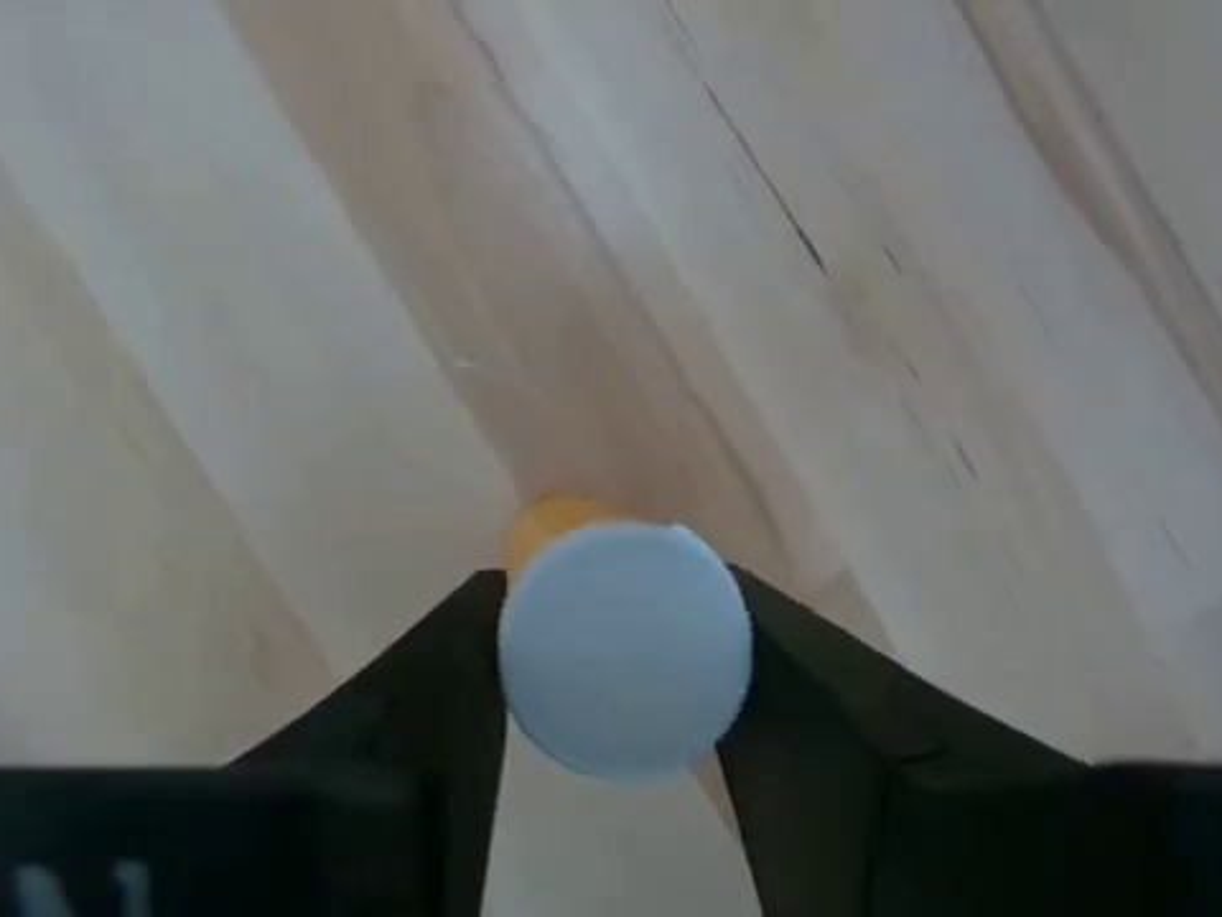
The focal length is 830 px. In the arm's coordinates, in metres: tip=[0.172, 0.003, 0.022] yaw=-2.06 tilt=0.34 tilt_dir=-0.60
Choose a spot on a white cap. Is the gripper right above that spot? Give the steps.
White cap: pixel (625, 632)
Where the gripper would land: (601, 603)
Error right in the image ≈ -0.002 m
Error up in the image ≈ 0.004 m
Image right, in the arm's axes = (cos(yaw), sin(yaw)) = (cos(-2.06), sin(-2.06)) = (-0.470, -0.883)
Image up, in the arm's axes = (-sin(yaw), cos(yaw)) = (0.883, -0.470)
Move = error right * image right + error up * image up = -0.002 * (-0.470, -0.883) + 0.004 * (0.883, -0.470) = (0.004, 0.000) m
Target = tip + move = (0.172, 0.003) + (0.004, 0.000) = (0.176, 0.003) m
Length of the move = sqrt(0.004^2 + 0.000^2) = 0.004 m
Lined up (within 0.02 m)? 0.004 < 0.02, so yes
